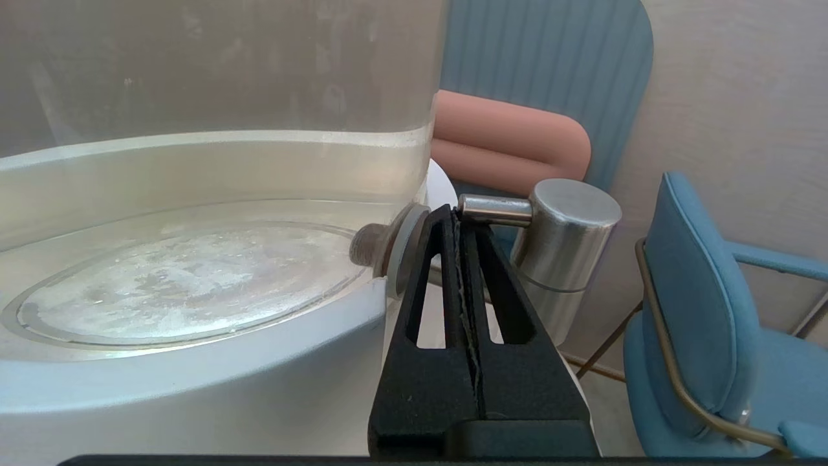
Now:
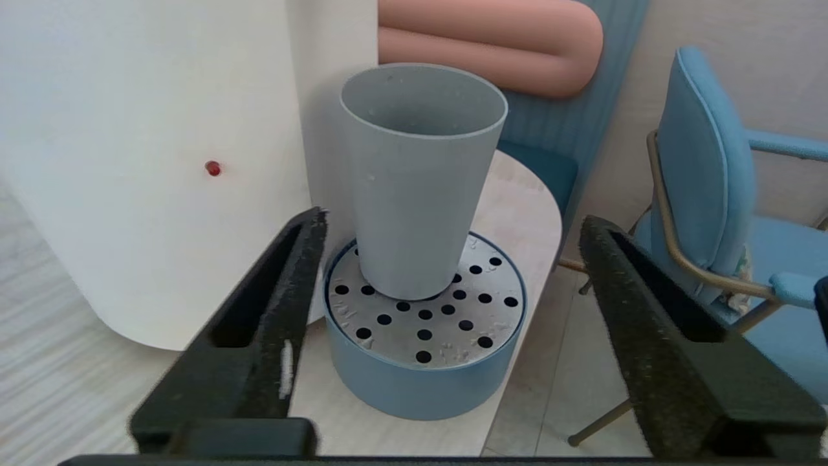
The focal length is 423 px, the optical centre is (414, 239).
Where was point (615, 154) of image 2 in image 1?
[602, 253]
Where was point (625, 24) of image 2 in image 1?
[612, 139]
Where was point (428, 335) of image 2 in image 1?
out of view
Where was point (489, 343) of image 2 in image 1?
out of view
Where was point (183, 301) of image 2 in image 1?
out of view
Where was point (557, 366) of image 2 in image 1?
out of view
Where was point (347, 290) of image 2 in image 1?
out of view
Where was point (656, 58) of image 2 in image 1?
[641, 170]
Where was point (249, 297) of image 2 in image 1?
on the gripper
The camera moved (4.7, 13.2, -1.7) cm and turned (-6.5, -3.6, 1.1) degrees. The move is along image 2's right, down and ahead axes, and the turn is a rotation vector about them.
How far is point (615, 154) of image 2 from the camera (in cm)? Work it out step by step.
Same point in image 1: (602, 253)
Lens distortion: small
Corrected for the turn = (602, 253) rotated by (6.5, 3.6, -1.1) degrees = (635, 201)
Disparity in y = 201 - 154 = 47 px
Pixels from centre = 201 - 239 = -38 px
Depth = (focal length × move down - pixels from centre × move ahead) / disparity = (423 × 13.2 - (-38) × (-1.7)) / 47 = (5583.6 - 64.6) / 47 = 5519 / 47 = 117.4 cm
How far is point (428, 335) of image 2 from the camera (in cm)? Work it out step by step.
Same point in image 1: out of view, so can't triangulate
Estimated depth ≈ 23.8 cm
